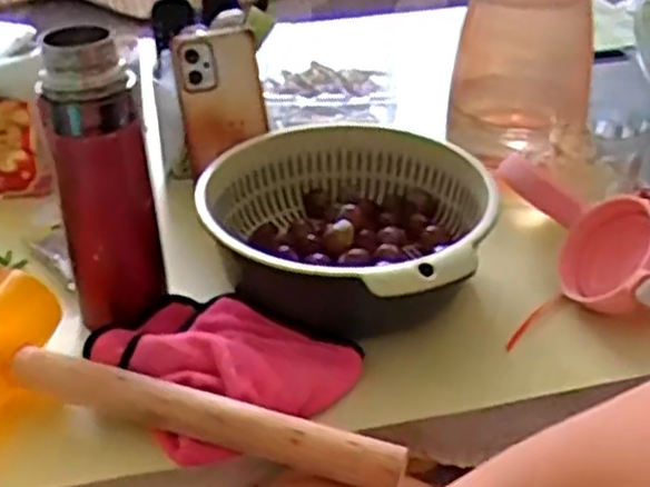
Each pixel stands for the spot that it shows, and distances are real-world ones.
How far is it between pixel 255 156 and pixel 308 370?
0.717 feet

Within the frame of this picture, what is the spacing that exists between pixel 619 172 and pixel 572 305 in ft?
0.566

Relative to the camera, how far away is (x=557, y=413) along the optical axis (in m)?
0.548

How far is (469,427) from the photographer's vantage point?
1.780 ft

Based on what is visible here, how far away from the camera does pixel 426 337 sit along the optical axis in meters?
0.592

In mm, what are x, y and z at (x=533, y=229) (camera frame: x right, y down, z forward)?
(186, -12, 728)

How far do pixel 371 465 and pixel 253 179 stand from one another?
304 millimetres

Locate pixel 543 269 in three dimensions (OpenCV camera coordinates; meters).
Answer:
(0.184, 0.022, 0.686)

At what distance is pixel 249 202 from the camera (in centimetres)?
68.6

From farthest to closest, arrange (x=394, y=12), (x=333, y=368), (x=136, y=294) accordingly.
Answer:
1. (x=394, y=12)
2. (x=136, y=294)
3. (x=333, y=368)

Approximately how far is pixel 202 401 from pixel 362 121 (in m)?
0.488

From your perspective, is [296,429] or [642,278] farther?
[642,278]

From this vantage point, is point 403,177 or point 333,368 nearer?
point 333,368

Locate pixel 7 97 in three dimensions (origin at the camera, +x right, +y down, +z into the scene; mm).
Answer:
(-296, -136, 743)

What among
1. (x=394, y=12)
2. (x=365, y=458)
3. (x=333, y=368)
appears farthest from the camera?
(x=394, y=12)

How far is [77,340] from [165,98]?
25.1 centimetres

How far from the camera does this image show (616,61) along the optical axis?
1086 mm

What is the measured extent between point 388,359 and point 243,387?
0.461 ft

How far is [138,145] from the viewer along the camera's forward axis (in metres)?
0.539

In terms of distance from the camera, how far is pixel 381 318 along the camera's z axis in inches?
23.14

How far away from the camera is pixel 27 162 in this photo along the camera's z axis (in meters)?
0.749

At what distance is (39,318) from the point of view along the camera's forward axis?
21.38 inches
